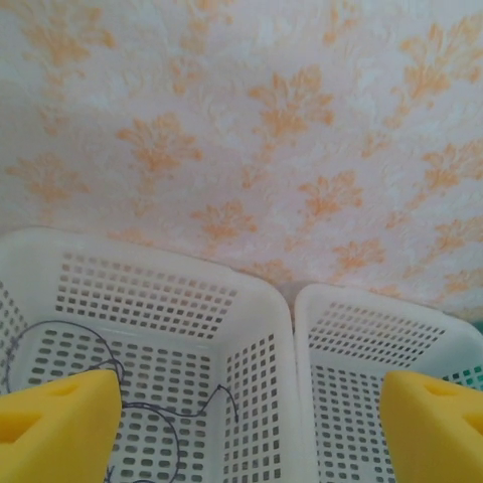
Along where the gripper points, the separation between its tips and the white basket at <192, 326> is 268mm.
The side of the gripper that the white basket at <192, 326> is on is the left.
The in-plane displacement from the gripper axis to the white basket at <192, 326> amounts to 60mm left and 190mm down.
